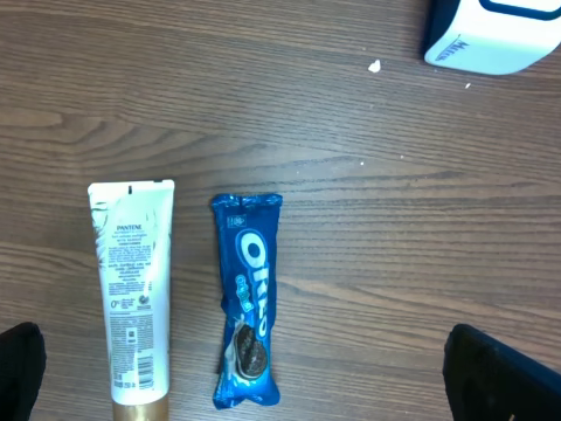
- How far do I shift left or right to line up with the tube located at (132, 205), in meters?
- 0.095 meters left
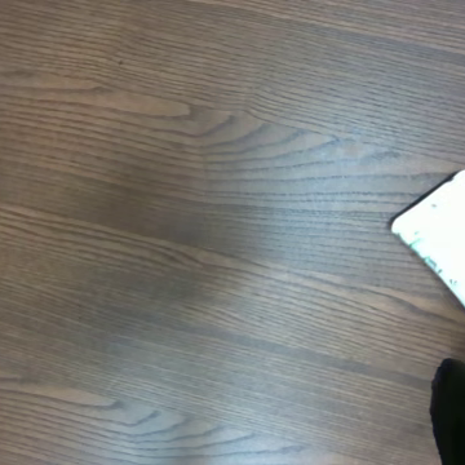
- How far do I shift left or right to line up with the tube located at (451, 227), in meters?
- 0.217 meters right
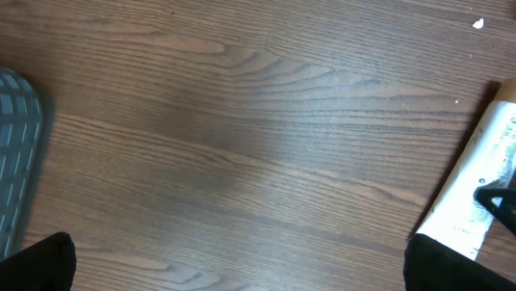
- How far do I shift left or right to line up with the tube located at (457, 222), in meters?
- 0.259 meters right
